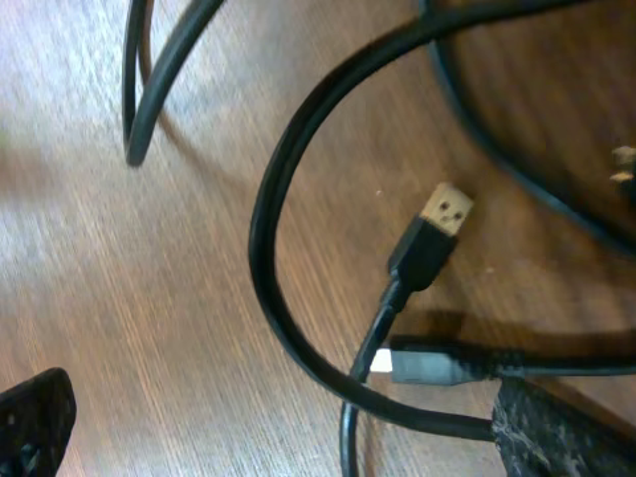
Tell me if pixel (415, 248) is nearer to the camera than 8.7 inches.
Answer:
Yep.
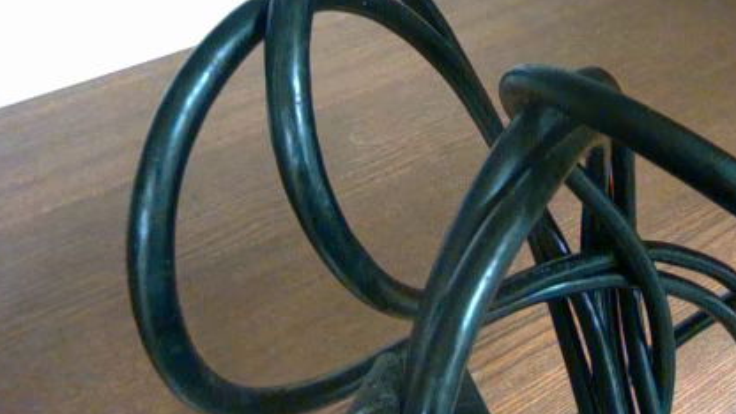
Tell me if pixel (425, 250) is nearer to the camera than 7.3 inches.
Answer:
Nope.
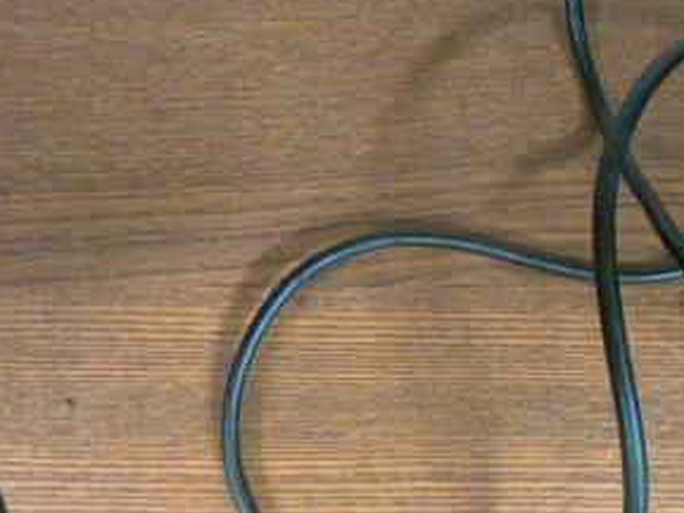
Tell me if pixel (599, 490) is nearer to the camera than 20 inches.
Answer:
Yep.
